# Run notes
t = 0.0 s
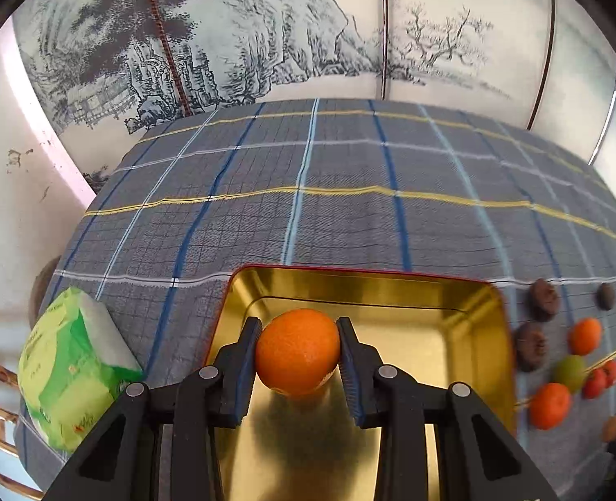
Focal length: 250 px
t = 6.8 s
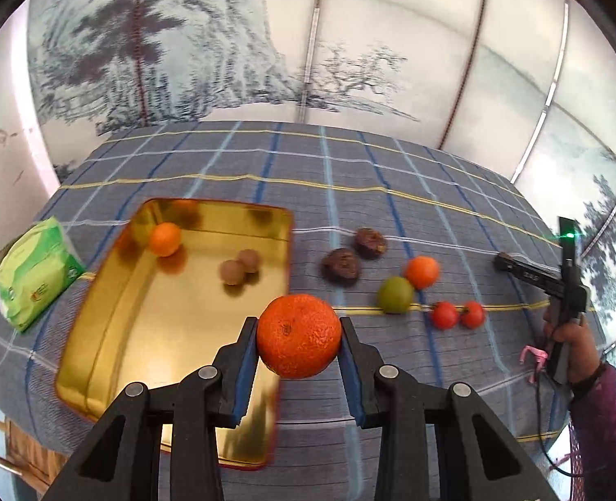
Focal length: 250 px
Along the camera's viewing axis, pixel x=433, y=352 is 22.3 centimeters out.
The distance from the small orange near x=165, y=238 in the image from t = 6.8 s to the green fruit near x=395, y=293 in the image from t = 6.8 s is 24.4 centimeters.
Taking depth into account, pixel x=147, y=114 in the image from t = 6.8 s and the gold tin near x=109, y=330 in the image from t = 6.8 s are 70.7 centimeters apart.
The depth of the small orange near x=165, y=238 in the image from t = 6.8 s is 23.6 centimeters.
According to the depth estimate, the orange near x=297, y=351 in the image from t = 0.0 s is 9.1 centimeters from the camera.
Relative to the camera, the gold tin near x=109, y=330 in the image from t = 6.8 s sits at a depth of 18.1 centimeters.
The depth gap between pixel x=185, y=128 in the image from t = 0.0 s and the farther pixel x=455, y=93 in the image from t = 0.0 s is 6.7 centimeters.
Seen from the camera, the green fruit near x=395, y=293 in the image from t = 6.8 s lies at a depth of 23.3 centimeters.
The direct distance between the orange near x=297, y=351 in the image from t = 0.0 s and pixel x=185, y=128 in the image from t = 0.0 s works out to 48.8 centimeters.
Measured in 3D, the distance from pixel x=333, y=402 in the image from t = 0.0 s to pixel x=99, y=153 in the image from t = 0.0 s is 88.6 centimeters.
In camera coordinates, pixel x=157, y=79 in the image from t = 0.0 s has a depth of 42.8 centimeters.
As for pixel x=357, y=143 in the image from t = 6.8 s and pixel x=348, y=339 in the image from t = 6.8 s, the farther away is pixel x=357, y=143 in the image from t = 6.8 s.
